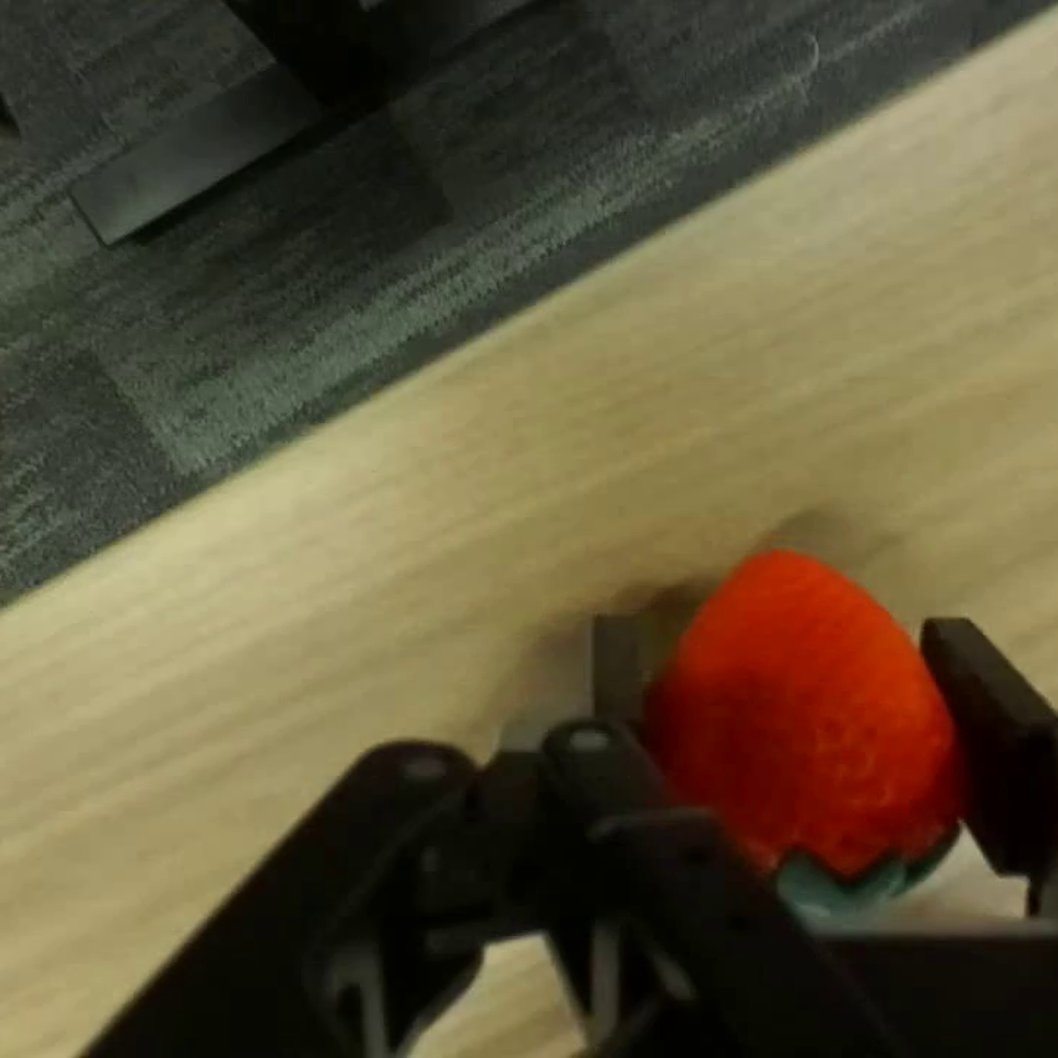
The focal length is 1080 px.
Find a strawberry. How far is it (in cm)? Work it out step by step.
Location: (811, 720)
Edges: (692, 616), (944, 857)
Apparent size = sqrt((944 - 692)^2 + (857 - 616)^2) = 349 px
Physical size: about 4.8 cm
Depth = focal length * physical size / apparent size = 1080 * 4.8 / 349 = 14.9 cm
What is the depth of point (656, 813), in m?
0.104
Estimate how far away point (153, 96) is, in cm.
114.2
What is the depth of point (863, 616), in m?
0.155
